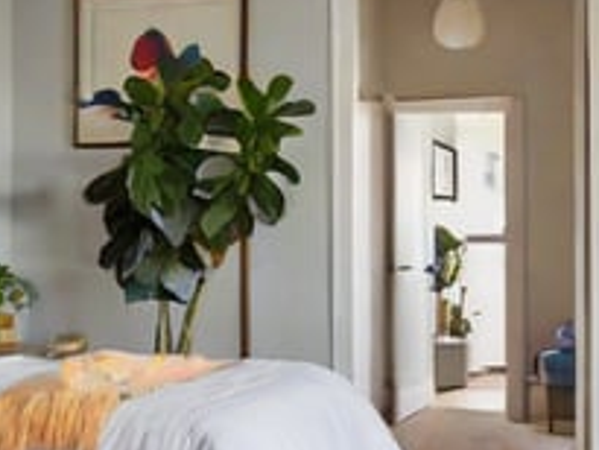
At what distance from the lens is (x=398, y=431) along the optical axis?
23.5 ft

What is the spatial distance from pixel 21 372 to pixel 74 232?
243 cm

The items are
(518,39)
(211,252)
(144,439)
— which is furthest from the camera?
(518,39)

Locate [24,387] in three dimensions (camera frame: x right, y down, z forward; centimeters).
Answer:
(-69, 41, 312)

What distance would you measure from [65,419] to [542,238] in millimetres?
5623

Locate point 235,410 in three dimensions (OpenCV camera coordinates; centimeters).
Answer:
(-16, 45, 305)

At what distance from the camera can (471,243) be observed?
11054 mm

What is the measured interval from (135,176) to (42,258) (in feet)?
3.45

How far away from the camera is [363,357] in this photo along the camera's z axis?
5973 mm

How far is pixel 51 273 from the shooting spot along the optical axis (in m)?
6.17

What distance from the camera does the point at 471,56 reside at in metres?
7.96

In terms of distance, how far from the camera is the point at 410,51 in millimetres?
7987

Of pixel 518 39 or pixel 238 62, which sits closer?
pixel 238 62

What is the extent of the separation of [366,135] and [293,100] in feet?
2.56

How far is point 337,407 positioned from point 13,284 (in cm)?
245

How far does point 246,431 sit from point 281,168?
275 cm

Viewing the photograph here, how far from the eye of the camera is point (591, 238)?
5627 millimetres

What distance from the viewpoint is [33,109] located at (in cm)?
620

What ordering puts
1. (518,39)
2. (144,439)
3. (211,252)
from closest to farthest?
(144,439)
(211,252)
(518,39)

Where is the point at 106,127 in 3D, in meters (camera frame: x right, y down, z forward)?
(-0.94, -0.47, 6.09)

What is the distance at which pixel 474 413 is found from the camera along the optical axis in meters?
8.11

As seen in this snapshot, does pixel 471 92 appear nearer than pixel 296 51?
No

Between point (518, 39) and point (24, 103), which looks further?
point (518, 39)
